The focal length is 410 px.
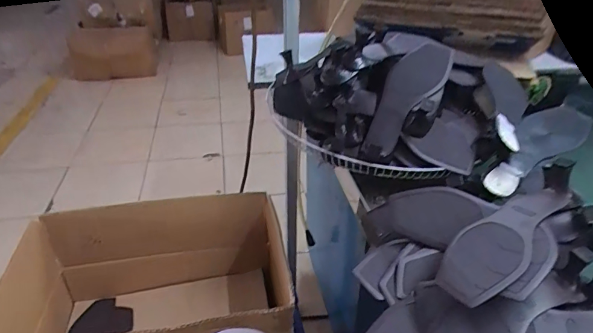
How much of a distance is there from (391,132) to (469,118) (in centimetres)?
16.1

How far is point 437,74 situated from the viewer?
61.2cm

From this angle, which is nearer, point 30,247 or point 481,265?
point 481,265

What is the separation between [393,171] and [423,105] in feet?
0.352

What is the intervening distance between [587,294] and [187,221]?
2.248ft

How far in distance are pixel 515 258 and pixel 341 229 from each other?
0.958 meters

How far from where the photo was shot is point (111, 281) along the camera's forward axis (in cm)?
89.0

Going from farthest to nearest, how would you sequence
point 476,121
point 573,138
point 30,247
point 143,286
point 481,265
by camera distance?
point 143,286 > point 30,247 > point 476,121 > point 573,138 > point 481,265

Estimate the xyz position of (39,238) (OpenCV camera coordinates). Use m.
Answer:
(-0.501, 0.141, 0.794)

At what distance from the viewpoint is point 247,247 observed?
0.911 m

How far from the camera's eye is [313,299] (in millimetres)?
1398

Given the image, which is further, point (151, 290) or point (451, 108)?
point (151, 290)

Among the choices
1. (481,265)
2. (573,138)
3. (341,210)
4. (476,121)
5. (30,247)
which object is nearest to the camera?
(481,265)

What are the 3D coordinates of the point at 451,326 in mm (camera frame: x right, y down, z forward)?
(161, 166, 423)

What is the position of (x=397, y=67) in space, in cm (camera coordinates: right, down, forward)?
(15.6, -15.2, 62.6)

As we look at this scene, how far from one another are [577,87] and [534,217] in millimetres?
777

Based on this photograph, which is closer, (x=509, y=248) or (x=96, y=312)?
(x=509, y=248)

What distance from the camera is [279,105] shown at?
0.889 meters

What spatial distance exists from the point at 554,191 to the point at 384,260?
0.730 ft

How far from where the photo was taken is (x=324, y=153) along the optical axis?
23.87 inches

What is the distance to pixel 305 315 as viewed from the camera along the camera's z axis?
53.90 inches

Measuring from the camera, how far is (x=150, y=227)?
85.3 centimetres

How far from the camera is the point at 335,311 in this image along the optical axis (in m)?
1.342
